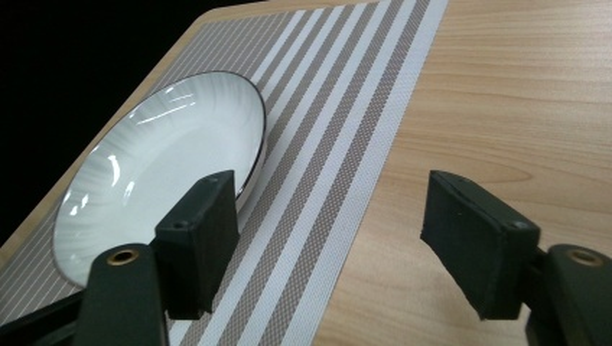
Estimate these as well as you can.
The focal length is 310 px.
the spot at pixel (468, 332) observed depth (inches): 5.0
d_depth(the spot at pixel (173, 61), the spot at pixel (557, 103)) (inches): 8.6
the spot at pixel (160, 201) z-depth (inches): 9.6
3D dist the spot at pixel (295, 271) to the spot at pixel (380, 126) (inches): 4.1
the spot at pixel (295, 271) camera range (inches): 6.7
